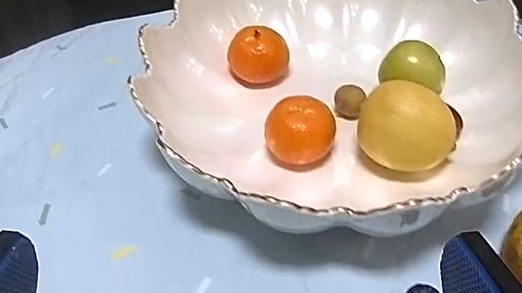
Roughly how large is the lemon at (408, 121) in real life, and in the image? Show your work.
True span: about 5.4 cm
Edge pixels: (397, 170), (417, 83)
Span in the image = sqrt((417 - 397)^2 + (170 - 83)^2) = 89 px
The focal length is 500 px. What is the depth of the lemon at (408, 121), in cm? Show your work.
Distance = focal length * true span / span in the image = 500 * 5.4 / 89 = 30.3 cm
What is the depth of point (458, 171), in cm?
29.3
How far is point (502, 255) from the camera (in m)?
0.24
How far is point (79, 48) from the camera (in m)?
0.46
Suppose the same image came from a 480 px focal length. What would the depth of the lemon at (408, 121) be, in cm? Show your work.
Distance = focal length * true span / span in the image = 480 * 5.4 / 89 = 29.1 cm
